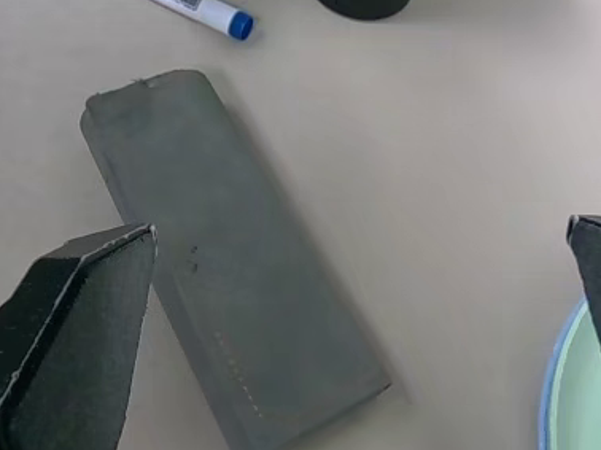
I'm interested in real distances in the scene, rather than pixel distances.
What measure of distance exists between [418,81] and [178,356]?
0.558 ft

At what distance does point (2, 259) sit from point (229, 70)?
0.127m

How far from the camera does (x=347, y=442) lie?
22.9cm

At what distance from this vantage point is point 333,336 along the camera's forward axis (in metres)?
0.225

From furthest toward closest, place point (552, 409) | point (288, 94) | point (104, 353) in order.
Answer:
point (288, 94)
point (552, 409)
point (104, 353)

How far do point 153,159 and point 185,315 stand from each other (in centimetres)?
6.3

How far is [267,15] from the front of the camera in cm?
30.7

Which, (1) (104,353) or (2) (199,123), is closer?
(1) (104,353)

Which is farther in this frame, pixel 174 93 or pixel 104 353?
pixel 174 93

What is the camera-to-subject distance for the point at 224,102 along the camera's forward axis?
28.0 cm

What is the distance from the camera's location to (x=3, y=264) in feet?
0.773

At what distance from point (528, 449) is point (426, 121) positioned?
144 millimetres

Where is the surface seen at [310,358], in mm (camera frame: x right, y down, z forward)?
(4, 45, 220)

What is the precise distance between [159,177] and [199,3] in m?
0.100

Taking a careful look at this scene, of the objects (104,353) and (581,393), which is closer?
(104,353)

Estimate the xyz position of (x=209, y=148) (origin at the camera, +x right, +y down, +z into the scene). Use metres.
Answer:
(-0.036, -0.031, 0.250)

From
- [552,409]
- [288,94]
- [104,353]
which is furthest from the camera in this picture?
[288,94]

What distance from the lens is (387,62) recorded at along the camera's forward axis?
30.5cm

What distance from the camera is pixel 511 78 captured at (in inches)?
12.26

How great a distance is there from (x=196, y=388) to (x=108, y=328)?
0.151m

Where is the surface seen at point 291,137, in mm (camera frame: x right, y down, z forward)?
(-4, -39, 276)

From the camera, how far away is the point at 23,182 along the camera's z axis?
0.250m

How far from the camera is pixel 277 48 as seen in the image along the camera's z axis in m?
0.298
